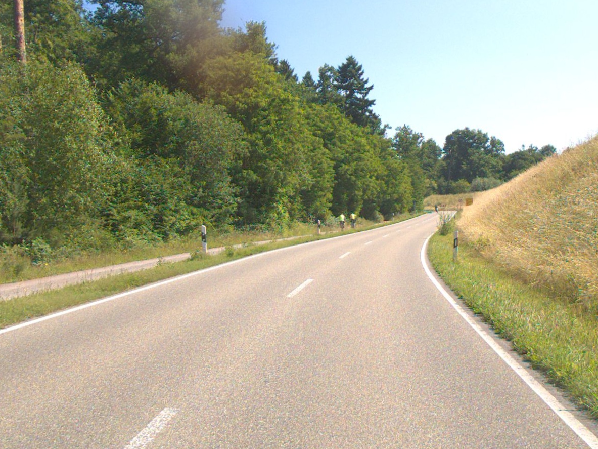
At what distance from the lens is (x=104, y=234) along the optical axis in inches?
1392

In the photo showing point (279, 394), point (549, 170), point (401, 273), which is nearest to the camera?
point (279, 394)

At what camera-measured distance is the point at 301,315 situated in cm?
1227

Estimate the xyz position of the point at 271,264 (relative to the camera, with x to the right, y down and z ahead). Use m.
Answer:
(-0.81, 1.10, 23.87)

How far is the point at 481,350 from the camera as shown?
364 inches

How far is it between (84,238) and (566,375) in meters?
28.2

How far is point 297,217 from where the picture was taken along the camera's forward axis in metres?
71.5

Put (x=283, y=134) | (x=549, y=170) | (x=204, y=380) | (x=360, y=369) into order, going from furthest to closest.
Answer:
(x=283, y=134) > (x=549, y=170) > (x=360, y=369) > (x=204, y=380)

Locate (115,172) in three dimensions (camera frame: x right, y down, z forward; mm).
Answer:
(-7465, -2007, 33928)

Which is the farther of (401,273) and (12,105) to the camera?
(12,105)

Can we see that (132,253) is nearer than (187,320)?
No

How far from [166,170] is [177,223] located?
9.59 ft

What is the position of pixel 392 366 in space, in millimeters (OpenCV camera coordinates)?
(946, 1371, 8281)

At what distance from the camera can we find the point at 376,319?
38.8 ft

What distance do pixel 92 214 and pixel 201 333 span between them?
31.8 meters

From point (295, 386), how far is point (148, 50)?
72.9 m

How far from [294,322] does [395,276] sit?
8.48 m

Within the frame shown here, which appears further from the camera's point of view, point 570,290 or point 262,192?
point 262,192

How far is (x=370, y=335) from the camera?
33.8ft

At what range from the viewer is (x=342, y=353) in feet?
29.4

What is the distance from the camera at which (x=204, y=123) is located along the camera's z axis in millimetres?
48346

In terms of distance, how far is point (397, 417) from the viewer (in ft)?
20.2

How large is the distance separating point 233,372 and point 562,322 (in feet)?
15.8
